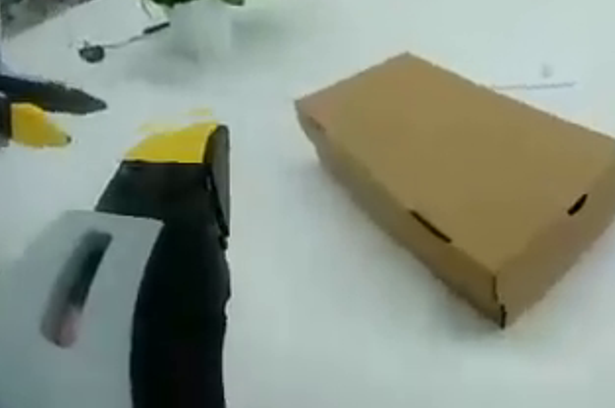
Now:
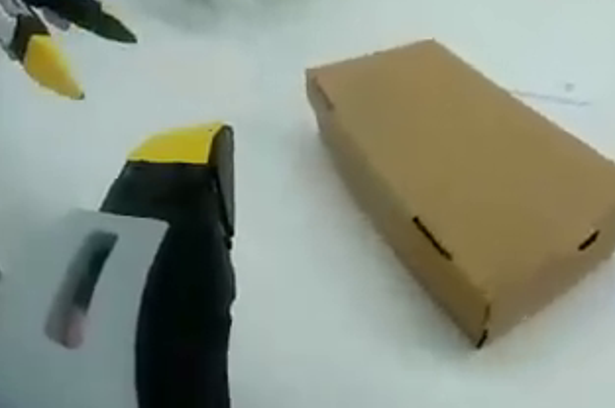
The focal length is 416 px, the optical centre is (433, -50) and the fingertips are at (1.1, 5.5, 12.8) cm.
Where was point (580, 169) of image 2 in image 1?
[564, 144]
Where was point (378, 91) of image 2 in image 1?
[364, 108]
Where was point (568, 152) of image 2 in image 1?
[551, 130]
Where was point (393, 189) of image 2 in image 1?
[390, 191]
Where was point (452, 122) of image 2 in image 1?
[435, 122]
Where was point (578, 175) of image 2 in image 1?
[563, 149]
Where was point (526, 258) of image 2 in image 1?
[524, 230]
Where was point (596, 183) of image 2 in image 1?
[581, 153]
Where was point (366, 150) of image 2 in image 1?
[365, 163]
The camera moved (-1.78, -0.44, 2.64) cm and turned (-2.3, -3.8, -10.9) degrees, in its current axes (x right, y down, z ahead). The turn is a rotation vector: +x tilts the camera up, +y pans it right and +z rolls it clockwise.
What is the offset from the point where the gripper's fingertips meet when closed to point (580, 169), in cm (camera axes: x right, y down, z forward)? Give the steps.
Match in image 1: (564, 144)
Lens distortion: too large to triangulate
Depth ≈ 26.3 cm
Right of the camera ≈ 10.9 cm
Down from the camera ≈ 16.3 cm
Offset = (right, down, depth) - fingertips = (10.9, 16.3, 26.3) - (1.1, 5.5, 12.8) = (9.8, 10.8, 13.5) cm
Would closing now pinch that exact spot? no
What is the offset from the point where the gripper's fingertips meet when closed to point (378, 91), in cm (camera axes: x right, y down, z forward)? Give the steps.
Match in image 1: (364, 108)
Lens distortion: too large to triangulate
Depth ≈ 36.6 cm
Right of the camera ≈ -5.1 cm
Down from the camera ≈ 13.0 cm
Offset = (right, down, depth) - fingertips = (-5.1, 13.0, 36.6) - (1.1, 5.5, 12.8) = (-6.2, 7.5, 23.8) cm
Would closing now pinch that exact spot? no
